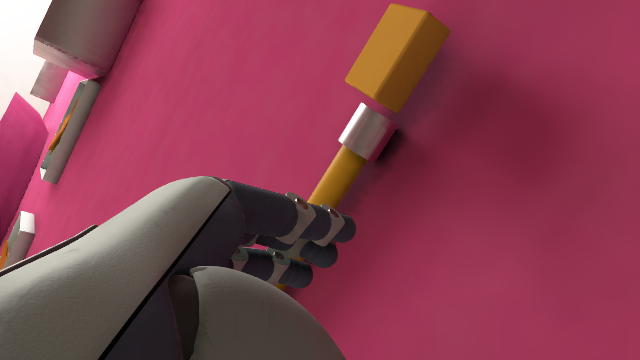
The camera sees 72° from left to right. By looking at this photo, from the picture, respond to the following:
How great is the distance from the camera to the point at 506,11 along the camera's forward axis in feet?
0.740

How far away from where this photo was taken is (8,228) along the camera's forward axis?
2416 millimetres

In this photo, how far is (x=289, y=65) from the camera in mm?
402

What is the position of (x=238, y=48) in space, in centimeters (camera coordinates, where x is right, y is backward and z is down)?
(-9.8, -53.0, -15.8)

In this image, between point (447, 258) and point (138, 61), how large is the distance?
1.056 meters

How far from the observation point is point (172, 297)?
0.250 feet

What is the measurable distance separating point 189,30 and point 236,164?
0.456 metres

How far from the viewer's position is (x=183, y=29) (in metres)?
0.809

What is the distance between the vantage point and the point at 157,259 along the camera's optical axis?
79mm

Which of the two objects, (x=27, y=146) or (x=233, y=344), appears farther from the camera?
(x=27, y=146)

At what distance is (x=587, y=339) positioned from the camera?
14.7 cm

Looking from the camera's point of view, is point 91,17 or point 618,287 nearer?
point 618,287

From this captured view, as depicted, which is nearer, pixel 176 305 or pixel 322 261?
pixel 176 305

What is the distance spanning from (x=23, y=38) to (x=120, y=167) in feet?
14.361

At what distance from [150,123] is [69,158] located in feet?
2.886

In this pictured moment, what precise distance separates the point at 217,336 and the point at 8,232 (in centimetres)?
280.1

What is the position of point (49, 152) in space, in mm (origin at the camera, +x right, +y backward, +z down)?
(-1019, -1668, -104)

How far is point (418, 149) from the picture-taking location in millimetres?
238

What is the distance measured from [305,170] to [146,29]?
1.031 metres

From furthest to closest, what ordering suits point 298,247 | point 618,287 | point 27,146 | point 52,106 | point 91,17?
1. point 52,106
2. point 27,146
3. point 91,17
4. point 298,247
5. point 618,287

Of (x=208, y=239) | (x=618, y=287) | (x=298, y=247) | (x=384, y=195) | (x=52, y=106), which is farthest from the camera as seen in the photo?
(x=52, y=106)

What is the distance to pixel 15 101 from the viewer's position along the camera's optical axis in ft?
8.225

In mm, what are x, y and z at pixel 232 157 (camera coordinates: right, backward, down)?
(-84, -426, -22)
